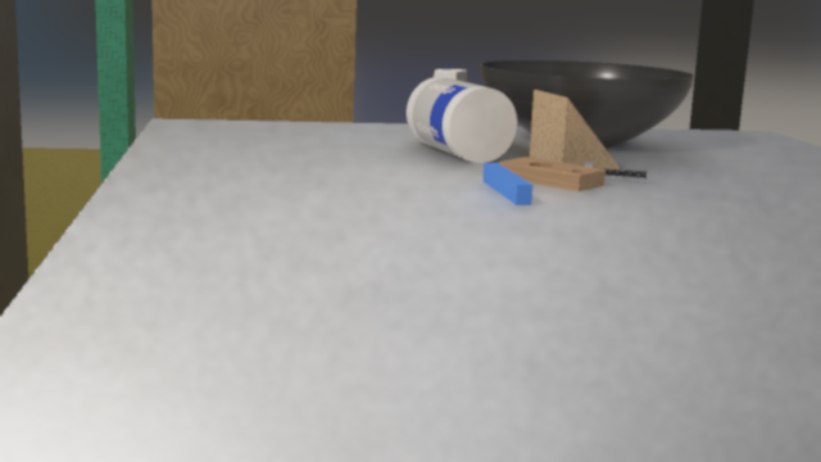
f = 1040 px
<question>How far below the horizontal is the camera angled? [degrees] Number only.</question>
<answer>14</answer>
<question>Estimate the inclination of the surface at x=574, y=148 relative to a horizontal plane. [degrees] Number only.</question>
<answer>90</answer>
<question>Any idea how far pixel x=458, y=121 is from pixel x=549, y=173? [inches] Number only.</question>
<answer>4.8</answer>
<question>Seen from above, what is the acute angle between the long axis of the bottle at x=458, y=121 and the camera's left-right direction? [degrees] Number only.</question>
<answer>68</answer>
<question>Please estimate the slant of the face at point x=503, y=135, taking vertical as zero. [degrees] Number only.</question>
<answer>0</answer>
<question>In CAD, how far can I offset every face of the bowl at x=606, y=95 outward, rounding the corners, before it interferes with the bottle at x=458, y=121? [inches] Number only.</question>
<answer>1.2</answer>
